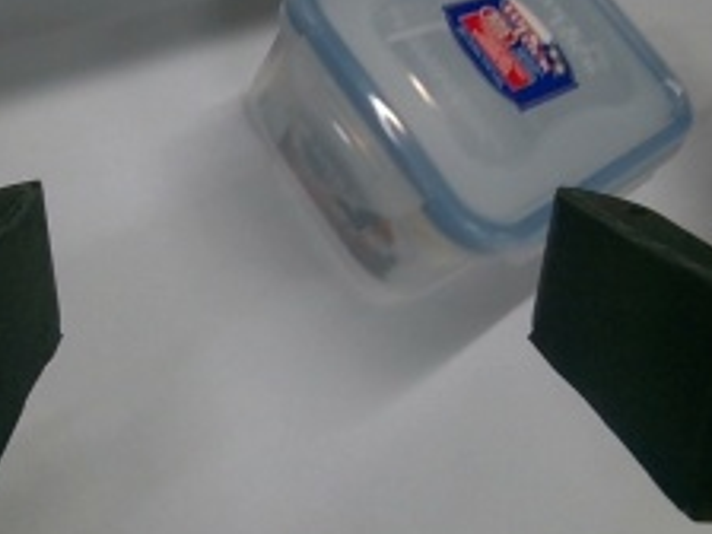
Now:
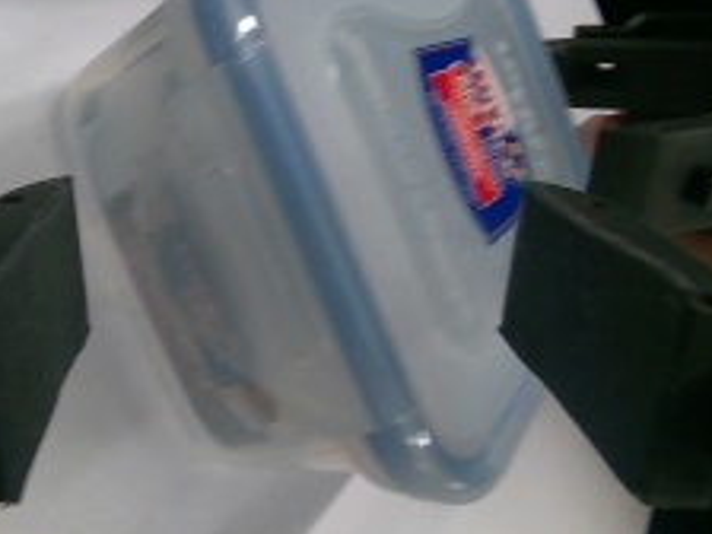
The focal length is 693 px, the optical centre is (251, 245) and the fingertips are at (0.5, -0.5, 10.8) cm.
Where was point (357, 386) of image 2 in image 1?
[411, 181]
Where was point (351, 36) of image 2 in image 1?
[391, 10]
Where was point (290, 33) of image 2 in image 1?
[346, 16]
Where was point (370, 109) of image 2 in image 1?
[409, 46]
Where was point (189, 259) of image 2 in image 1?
[323, 155]
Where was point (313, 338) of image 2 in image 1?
[384, 167]
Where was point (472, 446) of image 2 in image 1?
[513, 217]
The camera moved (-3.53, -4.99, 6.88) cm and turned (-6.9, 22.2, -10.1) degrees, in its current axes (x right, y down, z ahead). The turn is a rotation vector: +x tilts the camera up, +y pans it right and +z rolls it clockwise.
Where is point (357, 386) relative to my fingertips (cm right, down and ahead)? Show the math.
Match in image 1: (411, 181)
Lens distortion: small
Corrected for the turn = (411, 181) rotated by (6.9, -22.2, 10.1) degrees = (157, 102)
Shift in y = 102 - 386 = -284 px
Pixels from centre = 102 - 245 = -143 px
Depth = (focal length * move down - pixels from centre * move ahead) / shift = (693 * (-4.99) - (-143) * 6.88) / (-284) = (-3458.07 - (-983.84)) / (-284) = -2474.23 / (-284) = 8.7 cm
Right of the camera = (x - centre x) * depth / focal length = (357 - 251) * 8.7 / 693 = 1.3 cm
Down from the camera = (y - centre y) * depth / focal length = (386 - 245) * 8.7 / 693 = 1.8 cm
Offset = (right, down, depth) - fingertips = (1.3, 1.8, 8.7) - (0.5, -0.5, 10.8) = (0.8, 2.3, -2.1) cm
Between the fingers? maybe
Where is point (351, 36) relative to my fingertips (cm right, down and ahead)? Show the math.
Match in image 1: (391, 10)
Lens distortion: small
Corrected for the turn = (391, 10) rotated by (6.9, -22.2, 10.1) degrees = (169, -78)
Shift in x = 169 - 351 = -182 px
Pixels from centre = 169 - 251 = -82 px
Depth = (focal length * move right - pixels from centre * move ahead) / shift = (693 * (-3.53) - (-82) * 6.88) / (-182) = (-2446.29 - (-564.16)) / (-182) = -1882.13 / (-182) = 10.3 cm
Right of the camera = (x - centre x) * depth / focal length = (351 - 251) * 10.3 / 693 = 1.5 cm
Down from the camera = (y - centre y) * depth / focal length = (36 - 245) * 10.3 / 693 = -3.1 cm
Offset = (right, down, depth) - fingertips = (1.5, -3.1, 10.3) - (0.5, -0.5, 10.8) = (1.0, -2.6, -0.5) cm
Between the fingers? no
